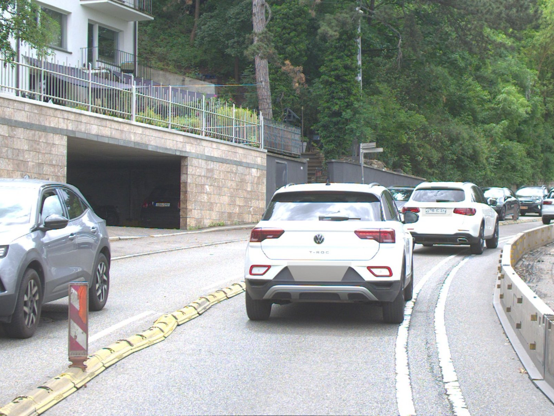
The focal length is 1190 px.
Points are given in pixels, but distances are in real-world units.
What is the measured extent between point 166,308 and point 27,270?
3351mm

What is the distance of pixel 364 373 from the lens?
32.2 feet

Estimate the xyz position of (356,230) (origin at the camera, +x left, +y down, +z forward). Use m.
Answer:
(-0.82, 0.23, 12.30)

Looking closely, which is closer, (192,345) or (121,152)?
(192,345)

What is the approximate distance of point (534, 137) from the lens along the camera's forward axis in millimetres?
74376

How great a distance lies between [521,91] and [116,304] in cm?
5366

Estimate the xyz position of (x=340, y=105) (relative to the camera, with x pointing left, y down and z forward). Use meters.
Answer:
(-2.47, -3.94, 46.16)

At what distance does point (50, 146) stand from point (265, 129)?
12817 millimetres

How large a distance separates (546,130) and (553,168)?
2690 millimetres

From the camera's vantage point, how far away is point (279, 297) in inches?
486

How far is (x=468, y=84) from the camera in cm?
6504

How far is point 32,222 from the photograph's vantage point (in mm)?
12386

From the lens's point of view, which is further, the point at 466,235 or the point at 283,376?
the point at 466,235

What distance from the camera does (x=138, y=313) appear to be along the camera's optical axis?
14.0 m

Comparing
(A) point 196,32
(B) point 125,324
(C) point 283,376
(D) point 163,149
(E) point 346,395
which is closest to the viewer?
(E) point 346,395

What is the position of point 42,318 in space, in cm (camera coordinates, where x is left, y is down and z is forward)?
(232, 108, 1171)

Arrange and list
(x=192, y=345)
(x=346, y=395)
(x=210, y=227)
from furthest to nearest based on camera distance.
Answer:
1. (x=210, y=227)
2. (x=192, y=345)
3. (x=346, y=395)

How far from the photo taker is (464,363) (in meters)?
10.5

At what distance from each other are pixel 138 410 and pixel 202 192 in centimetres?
2729

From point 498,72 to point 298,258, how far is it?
2369 inches

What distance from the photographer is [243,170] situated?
37.8 m

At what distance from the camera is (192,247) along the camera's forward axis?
89.4 feet
